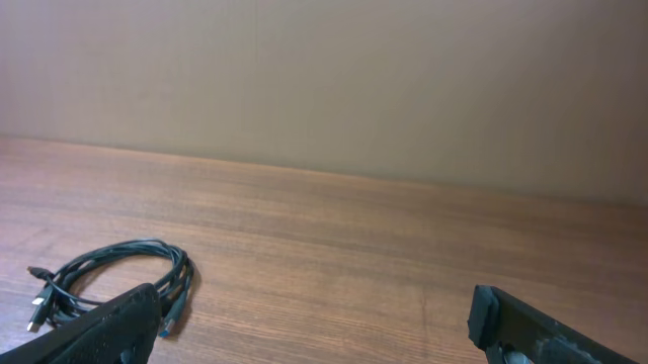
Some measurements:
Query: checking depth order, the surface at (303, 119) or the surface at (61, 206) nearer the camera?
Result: surface at (61, 206)
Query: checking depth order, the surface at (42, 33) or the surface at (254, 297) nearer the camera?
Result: surface at (254, 297)
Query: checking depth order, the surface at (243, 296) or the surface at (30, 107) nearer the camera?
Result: surface at (243, 296)
